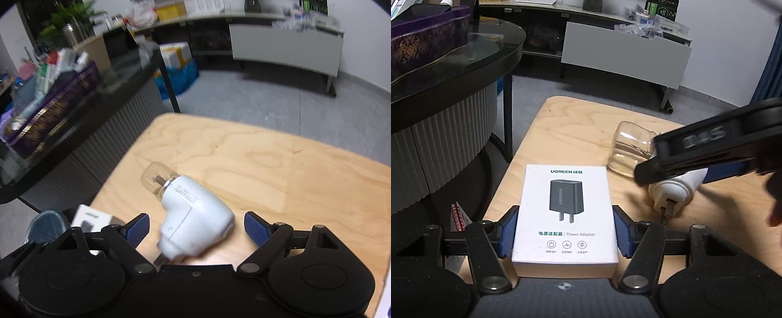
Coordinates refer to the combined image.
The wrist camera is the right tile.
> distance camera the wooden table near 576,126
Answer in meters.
About 0.306 meters.
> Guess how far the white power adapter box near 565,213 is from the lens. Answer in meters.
About 0.134 meters.
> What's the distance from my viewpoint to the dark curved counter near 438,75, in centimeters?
About 24.1 centimeters.
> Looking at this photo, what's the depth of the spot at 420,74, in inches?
About 9.2 inches.
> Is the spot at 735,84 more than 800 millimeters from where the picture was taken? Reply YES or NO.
YES.
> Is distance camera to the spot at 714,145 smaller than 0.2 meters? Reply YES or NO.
YES.
